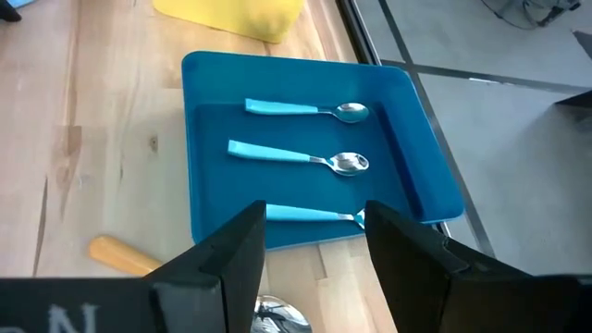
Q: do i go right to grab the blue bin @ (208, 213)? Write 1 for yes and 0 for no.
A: 0
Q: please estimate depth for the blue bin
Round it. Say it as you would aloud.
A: twenty-eight centimetres
